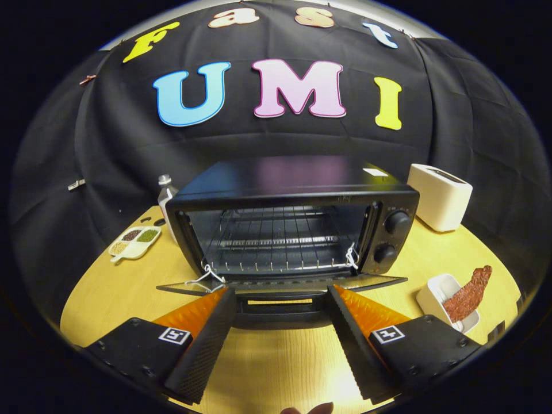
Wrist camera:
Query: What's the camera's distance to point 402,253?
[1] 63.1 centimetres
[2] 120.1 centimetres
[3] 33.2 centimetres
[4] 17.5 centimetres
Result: 3
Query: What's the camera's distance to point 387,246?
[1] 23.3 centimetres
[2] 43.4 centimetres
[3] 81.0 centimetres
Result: 1
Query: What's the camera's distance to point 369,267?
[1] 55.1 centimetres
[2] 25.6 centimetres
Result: 2
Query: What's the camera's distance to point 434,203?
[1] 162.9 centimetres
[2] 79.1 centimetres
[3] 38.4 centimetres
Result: 3
